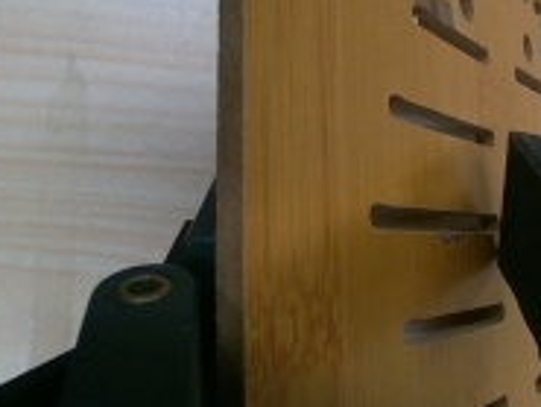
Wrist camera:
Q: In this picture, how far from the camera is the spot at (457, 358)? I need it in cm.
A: 9.6 cm or so.
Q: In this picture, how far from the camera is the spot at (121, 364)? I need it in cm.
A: 6.4 cm or so.
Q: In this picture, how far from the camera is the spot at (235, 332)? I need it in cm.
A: 6.8 cm or so.
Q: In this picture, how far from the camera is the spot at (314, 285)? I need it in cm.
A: 7.5 cm or so.
